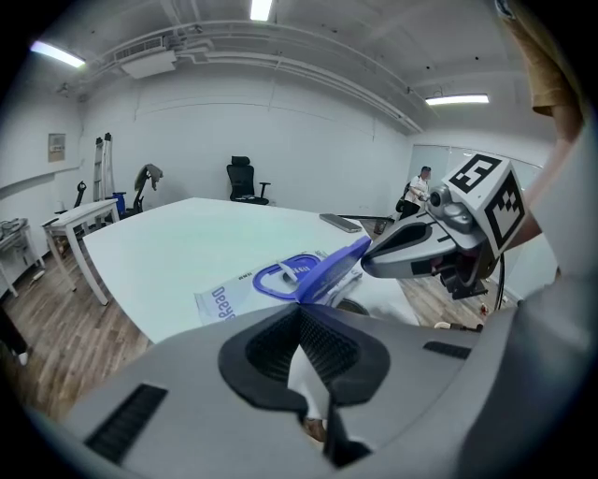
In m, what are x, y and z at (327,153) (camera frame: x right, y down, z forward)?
(0.659, -1.745, 2.698)

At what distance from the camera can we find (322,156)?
8.844 ft

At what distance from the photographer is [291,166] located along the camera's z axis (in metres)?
2.615

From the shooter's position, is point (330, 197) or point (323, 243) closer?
point (323, 243)

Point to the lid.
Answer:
(330,268)

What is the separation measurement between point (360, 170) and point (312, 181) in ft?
4.250

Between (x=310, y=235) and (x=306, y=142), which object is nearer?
(x=310, y=235)

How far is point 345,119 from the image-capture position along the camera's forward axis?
2.456 m

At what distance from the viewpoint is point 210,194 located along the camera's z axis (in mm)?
2366

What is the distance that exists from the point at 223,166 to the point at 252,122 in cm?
97.5

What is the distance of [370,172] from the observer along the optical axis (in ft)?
10.370

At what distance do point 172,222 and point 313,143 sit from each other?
2.932 m

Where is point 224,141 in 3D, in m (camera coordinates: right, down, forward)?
(-1.272, -1.679, 2.065)

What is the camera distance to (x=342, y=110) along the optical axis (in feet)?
7.762

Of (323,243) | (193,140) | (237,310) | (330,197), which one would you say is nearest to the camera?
(237,310)

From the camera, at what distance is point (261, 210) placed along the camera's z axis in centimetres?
56.3

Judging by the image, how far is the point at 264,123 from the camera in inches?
83.75

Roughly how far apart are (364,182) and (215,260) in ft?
12.492
